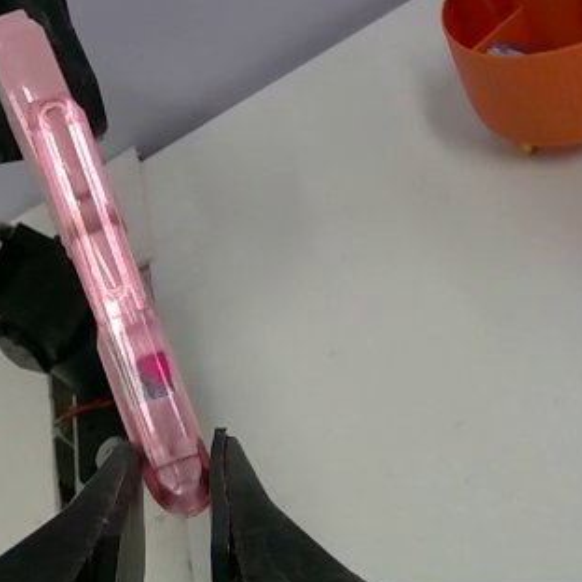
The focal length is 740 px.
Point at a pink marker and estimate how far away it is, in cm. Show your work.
Pixel: (47, 122)
Edges: (6, 16), (198, 512)
Span in pixels = √((198 - 6)² + (512 - 16)²) = 532 px
Physical span ≈ 10.7 cm
Distance = focal length × physical span / span in pixels = 740 × 10.7 / 532 = 14.9 cm
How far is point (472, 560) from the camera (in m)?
0.388
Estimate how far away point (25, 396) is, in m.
0.650
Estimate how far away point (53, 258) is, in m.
0.509
